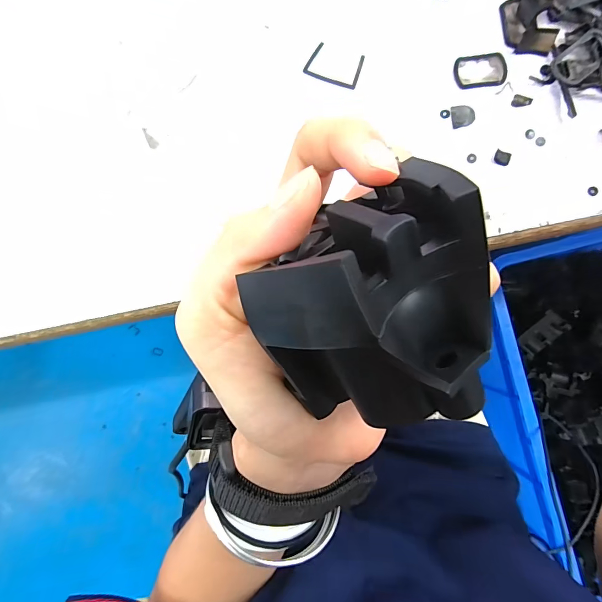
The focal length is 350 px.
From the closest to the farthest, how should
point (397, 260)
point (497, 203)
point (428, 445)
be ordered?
point (397, 260) < point (497, 203) < point (428, 445)

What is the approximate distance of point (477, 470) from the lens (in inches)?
11.83

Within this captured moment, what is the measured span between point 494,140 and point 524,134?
1.5 cm

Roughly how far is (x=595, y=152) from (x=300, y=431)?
0.622 feet

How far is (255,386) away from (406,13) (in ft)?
0.639

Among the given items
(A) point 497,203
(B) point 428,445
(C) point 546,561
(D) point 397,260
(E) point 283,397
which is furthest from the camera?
(B) point 428,445

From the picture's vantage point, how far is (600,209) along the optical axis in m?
0.165

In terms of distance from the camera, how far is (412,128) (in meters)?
0.173

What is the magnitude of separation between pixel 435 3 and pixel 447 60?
0.100 ft

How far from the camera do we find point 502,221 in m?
0.168

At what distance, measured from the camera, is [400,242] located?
0.214 feet

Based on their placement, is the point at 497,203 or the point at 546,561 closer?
the point at 497,203

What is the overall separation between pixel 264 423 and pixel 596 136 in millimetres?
201

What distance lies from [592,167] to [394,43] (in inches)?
4.43

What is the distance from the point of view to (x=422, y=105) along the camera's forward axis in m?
0.173

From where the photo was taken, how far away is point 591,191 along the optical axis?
16.6 centimetres

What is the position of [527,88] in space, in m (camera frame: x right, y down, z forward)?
(0.109, -0.102, 0.170)

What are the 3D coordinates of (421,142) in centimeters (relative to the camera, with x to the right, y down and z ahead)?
(5.9, -7.8, 17.3)

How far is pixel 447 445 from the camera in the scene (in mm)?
305

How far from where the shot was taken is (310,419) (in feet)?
0.342

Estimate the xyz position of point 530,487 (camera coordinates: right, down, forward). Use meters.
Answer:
(0.371, 0.301, 0.569)

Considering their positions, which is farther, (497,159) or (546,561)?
(546,561)

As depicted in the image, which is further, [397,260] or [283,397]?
[283,397]
